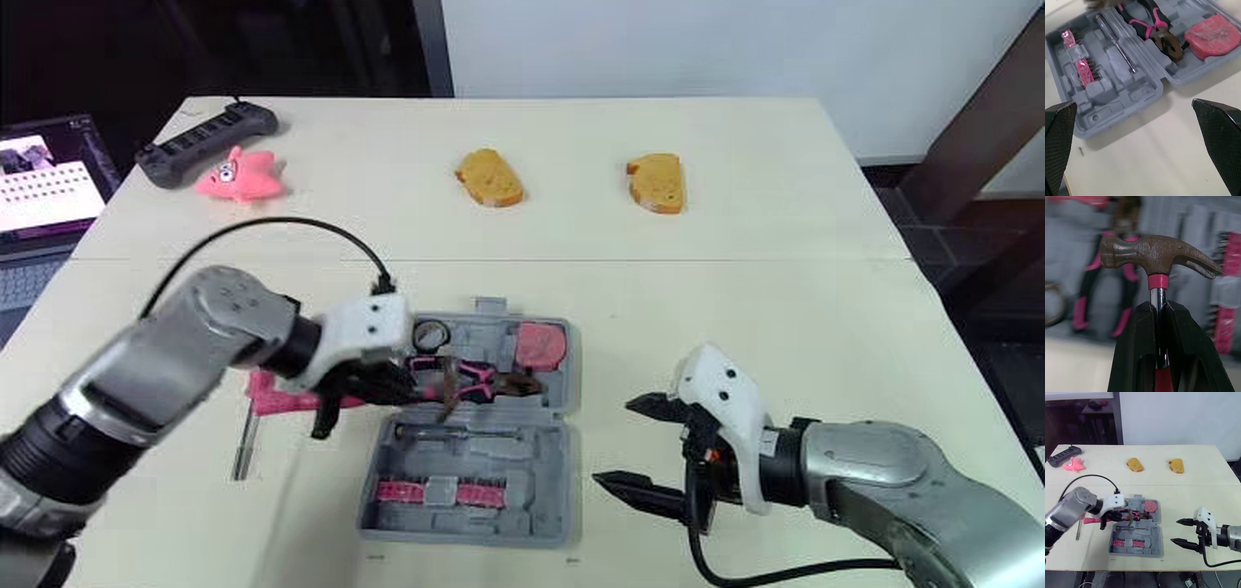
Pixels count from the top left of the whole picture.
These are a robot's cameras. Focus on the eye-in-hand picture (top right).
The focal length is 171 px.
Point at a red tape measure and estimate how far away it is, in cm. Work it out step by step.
Position in the image: (1213, 30)
Edge pixels: (1192, 51), (1233, 24)
Span in the image = √((1233 - 1192)² + (51 - 24)²) = 49 px
Actual span ≈ 6.0 cm
Depth = focal length · actual span / span in the image = 171 · 6.0 / 49 = 20.9 cm
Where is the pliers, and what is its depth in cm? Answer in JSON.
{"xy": [1162, 24], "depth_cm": 24.1}
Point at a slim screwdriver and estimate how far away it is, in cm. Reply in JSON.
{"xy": [1116, 41], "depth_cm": 25.2}
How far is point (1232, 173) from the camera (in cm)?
6.8
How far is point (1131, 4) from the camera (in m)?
0.287
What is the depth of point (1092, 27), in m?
0.287
